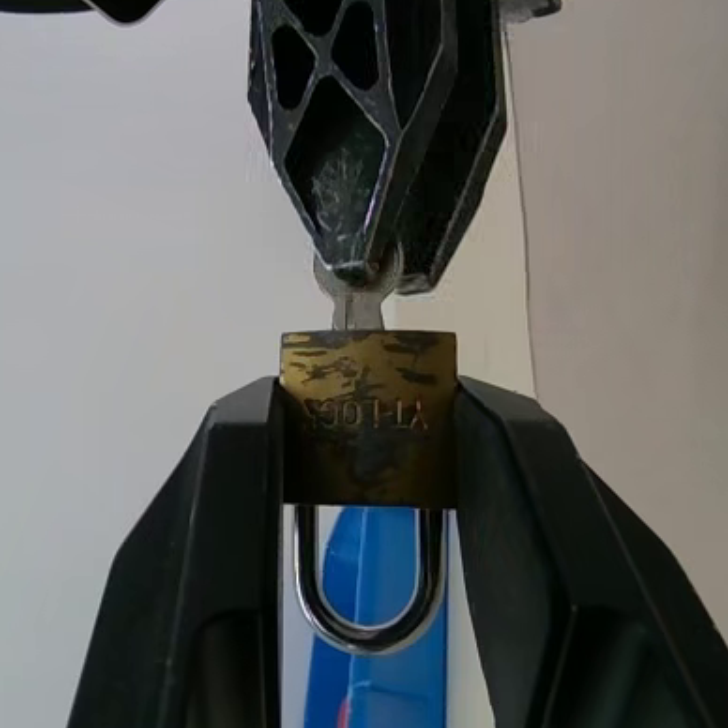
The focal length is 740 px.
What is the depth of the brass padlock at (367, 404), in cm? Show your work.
Real size ≈ 2.1 cm
Opposite edges: (367, 331), (367, 503)
Size in pixels = 503 - 331 = 172 px
Distance from the camera = focal length × real size / size in pixels = 740 × 2.1 / 172 = 9.0 cm
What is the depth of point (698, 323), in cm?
23.8
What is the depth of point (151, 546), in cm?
6.7
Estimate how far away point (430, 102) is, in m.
0.086
